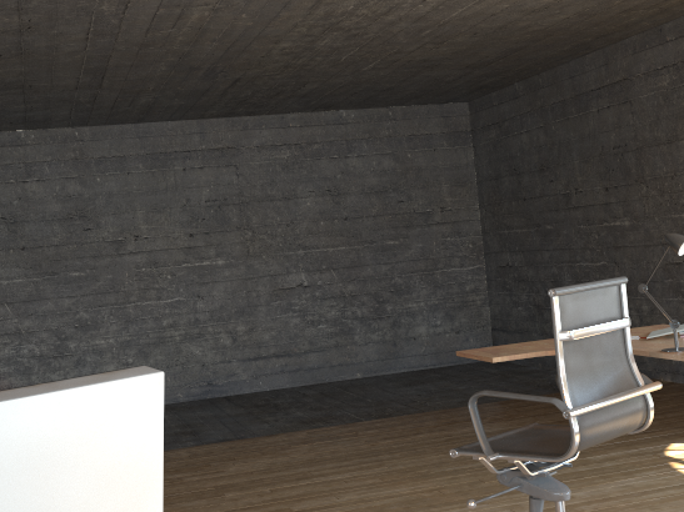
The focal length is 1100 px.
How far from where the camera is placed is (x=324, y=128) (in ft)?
34.8

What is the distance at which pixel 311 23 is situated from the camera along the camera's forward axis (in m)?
6.37

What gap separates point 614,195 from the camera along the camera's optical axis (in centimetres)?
844

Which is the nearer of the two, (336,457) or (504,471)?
(504,471)

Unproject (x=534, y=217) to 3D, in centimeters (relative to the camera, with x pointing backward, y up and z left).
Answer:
(-983, 34, -172)

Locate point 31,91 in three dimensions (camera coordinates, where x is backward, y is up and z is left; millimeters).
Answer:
(-7824, 1169, 2201)

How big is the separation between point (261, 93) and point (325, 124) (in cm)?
171

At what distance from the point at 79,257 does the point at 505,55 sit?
428 cm

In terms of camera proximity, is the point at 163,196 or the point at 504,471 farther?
the point at 163,196

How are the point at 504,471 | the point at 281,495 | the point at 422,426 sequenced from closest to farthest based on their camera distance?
the point at 504,471 → the point at 281,495 → the point at 422,426

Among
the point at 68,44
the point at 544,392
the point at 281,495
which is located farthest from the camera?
the point at 544,392

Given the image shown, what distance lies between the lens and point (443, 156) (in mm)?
10932

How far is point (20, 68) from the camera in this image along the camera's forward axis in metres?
6.89

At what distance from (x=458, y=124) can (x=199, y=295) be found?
3085 mm

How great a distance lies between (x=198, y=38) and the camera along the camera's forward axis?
21.3 ft

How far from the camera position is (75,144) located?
9.99 meters

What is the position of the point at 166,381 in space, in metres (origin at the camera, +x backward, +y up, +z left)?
(-10.18, -1.15, 1.60)

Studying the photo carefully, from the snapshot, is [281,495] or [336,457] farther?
[336,457]

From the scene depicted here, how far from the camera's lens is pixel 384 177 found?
35.3ft

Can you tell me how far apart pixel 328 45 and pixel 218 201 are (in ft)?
11.4

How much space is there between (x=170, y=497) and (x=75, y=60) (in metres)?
2.78

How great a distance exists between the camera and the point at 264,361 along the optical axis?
34.2ft

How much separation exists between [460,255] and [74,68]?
5.01m
